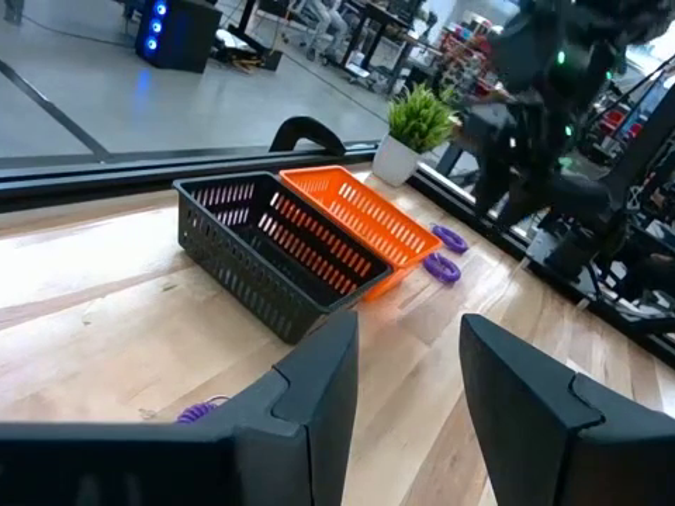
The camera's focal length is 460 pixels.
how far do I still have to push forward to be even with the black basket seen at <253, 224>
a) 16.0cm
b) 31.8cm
b
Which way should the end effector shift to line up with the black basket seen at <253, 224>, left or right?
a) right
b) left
b
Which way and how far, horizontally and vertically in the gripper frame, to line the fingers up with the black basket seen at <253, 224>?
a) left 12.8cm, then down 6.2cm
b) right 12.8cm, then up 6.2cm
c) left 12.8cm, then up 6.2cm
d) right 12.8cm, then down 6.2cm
a
